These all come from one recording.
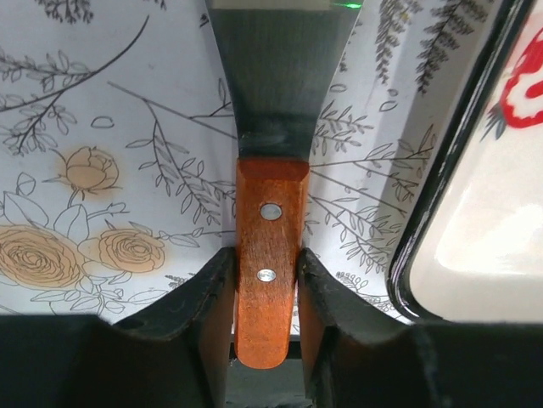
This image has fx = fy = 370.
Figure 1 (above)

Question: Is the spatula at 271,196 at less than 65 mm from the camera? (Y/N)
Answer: N

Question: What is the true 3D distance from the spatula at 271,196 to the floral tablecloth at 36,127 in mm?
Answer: About 76 mm

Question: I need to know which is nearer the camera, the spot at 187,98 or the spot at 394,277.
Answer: The spot at 187,98

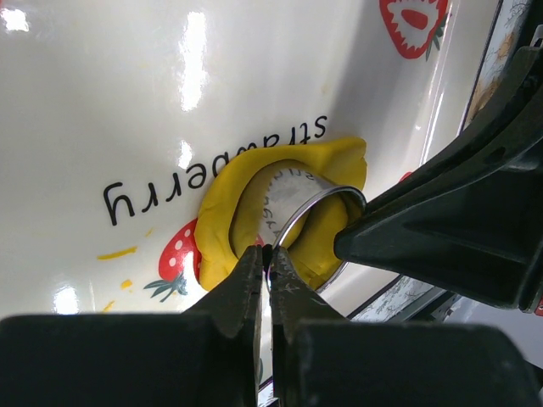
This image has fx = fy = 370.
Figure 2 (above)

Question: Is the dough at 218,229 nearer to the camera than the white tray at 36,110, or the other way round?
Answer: The white tray

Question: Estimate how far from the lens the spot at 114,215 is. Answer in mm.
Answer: About 128 mm

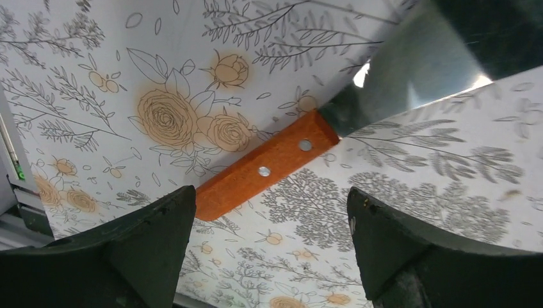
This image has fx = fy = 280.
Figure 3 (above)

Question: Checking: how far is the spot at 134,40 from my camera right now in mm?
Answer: About 148 mm

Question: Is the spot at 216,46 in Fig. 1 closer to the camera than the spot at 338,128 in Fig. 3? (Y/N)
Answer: Y

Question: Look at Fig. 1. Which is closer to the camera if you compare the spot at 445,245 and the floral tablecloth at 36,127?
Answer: The floral tablecloth at 36,127

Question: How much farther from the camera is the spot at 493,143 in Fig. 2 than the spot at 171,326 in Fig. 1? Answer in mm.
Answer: 76 mm

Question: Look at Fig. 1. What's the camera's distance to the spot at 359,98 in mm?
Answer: About 108 mm

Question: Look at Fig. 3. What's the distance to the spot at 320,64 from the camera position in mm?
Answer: About 135 mm

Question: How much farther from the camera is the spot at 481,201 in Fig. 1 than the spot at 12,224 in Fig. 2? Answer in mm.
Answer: 23 mm

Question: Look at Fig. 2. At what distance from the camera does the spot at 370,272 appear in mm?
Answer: About 303 mm

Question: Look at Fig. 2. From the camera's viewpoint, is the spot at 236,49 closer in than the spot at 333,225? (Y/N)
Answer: Y

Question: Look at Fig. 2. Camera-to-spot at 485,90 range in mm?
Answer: About 282 mm

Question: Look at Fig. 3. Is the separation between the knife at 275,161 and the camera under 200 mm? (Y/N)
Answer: Y

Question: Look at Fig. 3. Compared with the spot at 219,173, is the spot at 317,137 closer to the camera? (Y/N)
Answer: Y

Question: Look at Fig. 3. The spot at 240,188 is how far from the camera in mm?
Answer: About 173 mm

